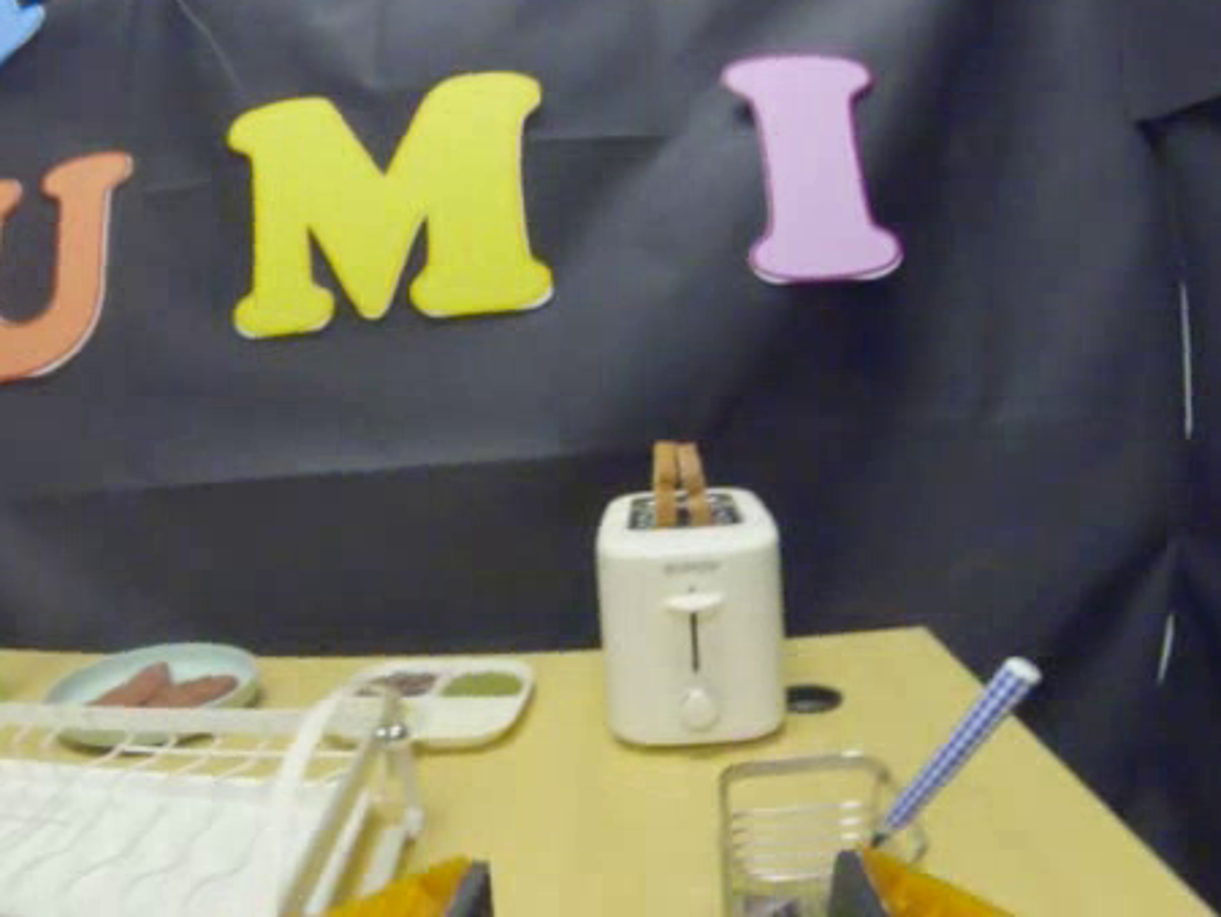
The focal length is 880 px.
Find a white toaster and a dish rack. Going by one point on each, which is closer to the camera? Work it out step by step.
White toaster: at (687, 576), depth ≈ 56.1 cm
Dish rack: at (85, 847), depth ≈ 40.8 cm
Depths: 40.8 < 56.1
Closer to the camera: dish rack
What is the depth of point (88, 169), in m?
0.77
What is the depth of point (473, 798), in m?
0.53
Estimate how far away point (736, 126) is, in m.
0.86
